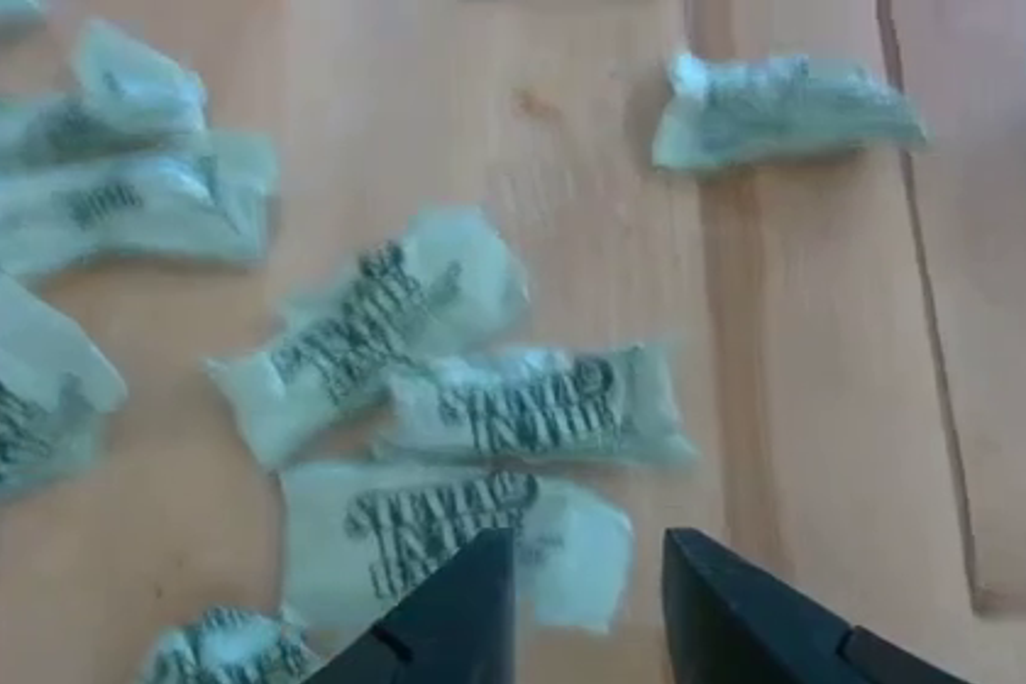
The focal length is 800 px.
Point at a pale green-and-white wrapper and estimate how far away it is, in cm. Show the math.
Pixel: (379, 516)
Endpoints: (284, 550), (631, 550)
Apparent size = 631 - 284 = 347 px
True size ~ 6.0 cm
Distance = focal length * true size / apparent size = 800 * 6.0 / 347 = 13.8 cm
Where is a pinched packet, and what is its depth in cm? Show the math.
Pixel: (792, 106)
Endpoints: (665, 112), (914, 112)
Apparent size = 914 - 665 = 249 px
True size ~ 4.7 cm
Distance = focal length * true size / apparent size = 800 * 4.7 / 249 = 15.1 cm
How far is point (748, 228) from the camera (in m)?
0.16
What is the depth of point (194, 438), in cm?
14.5
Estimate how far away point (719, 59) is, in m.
0.17
